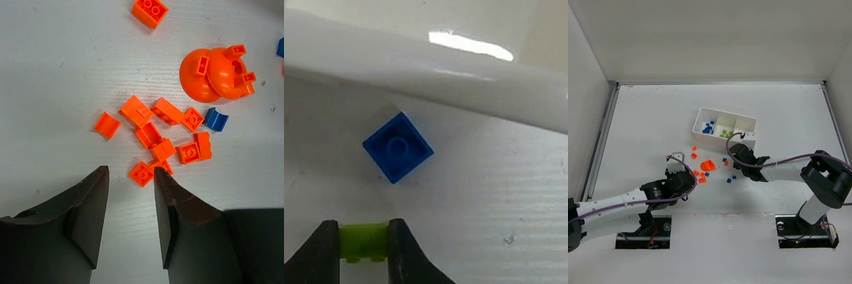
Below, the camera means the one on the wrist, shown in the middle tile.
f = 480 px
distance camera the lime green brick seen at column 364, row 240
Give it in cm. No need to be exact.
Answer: 15 centimeters
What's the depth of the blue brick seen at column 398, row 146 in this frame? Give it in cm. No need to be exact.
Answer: 15 centimeters
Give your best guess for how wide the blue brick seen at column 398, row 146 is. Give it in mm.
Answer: 16 millimeters
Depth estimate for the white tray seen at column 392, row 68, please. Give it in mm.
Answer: 58 millimeters
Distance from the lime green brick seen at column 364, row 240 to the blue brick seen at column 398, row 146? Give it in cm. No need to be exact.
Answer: 3 centimeters
